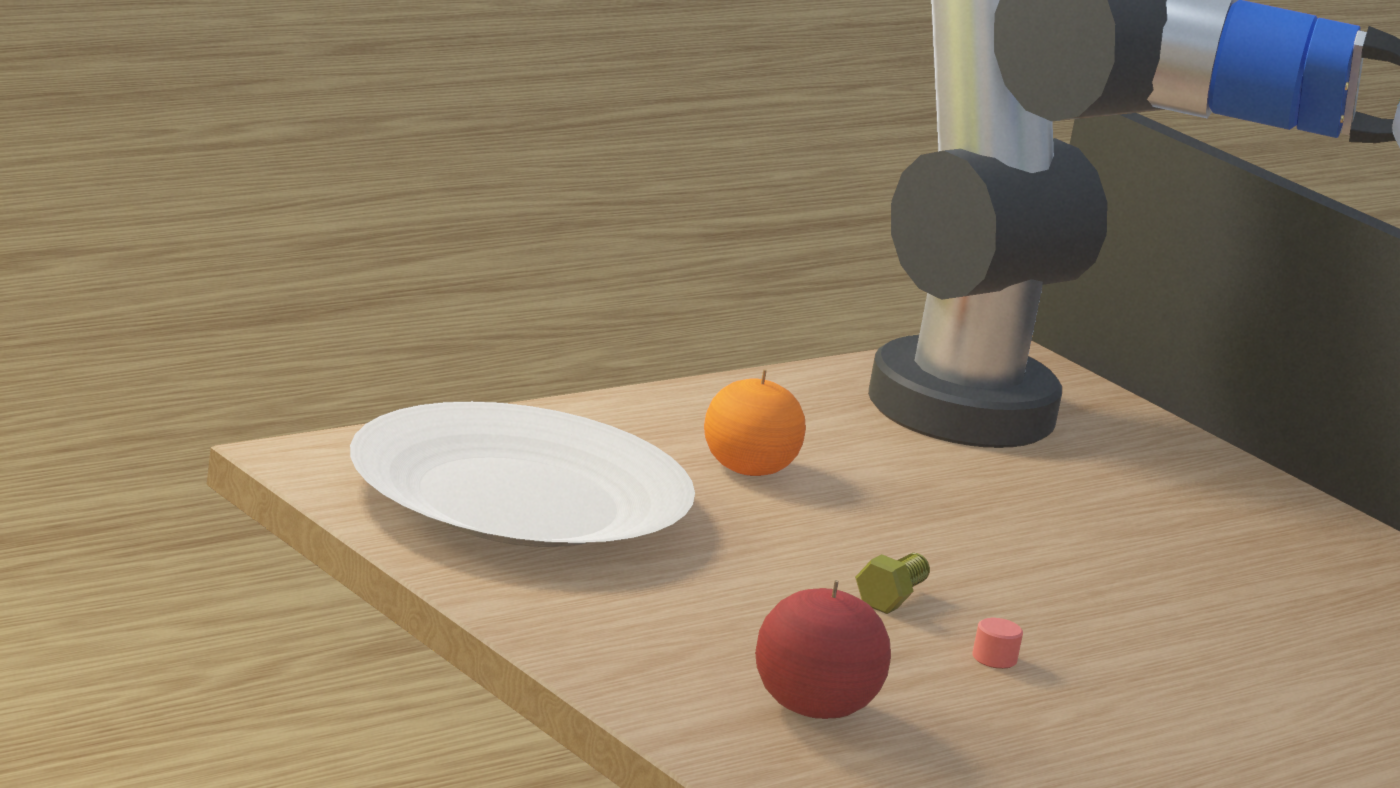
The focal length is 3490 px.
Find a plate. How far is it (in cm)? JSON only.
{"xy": [522, 473], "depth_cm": 229.3}
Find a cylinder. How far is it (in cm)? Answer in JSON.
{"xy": [997, 643], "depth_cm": 212.6}
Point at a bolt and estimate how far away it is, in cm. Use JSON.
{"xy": [891, 580], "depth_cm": 217.3}
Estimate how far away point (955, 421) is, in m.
2.469
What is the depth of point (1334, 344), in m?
2.529
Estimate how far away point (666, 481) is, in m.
2.280
